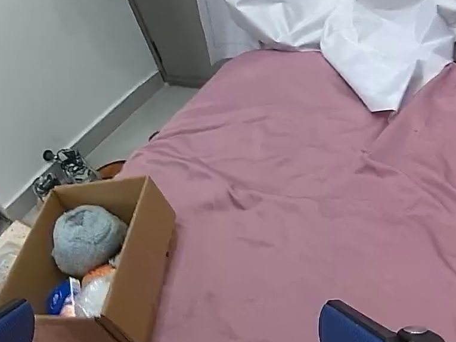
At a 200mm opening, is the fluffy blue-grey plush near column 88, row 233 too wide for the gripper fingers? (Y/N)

N.

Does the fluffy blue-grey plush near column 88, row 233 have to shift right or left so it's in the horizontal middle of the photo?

Right.

